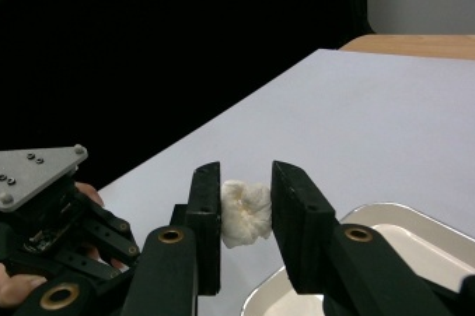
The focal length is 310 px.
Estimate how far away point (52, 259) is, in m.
0.204
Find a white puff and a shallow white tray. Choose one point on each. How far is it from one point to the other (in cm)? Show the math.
White puff: pixel (244, 197), depth ≈ 9.4 cm
Shallow white tray: pixel (444, 255), depth ≈ 19.8 cm
Offset across the image ≈ 14.8 cm
Depth offset = 19.8 - 9.4 = 10.4 cm
Total distance = sqrt(offset across the image^2 + depth offset^2) = sqrt(14.8^2 + 10.4^2) = 18.1 cm
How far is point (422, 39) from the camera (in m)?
0.452
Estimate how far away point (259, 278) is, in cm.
24.6
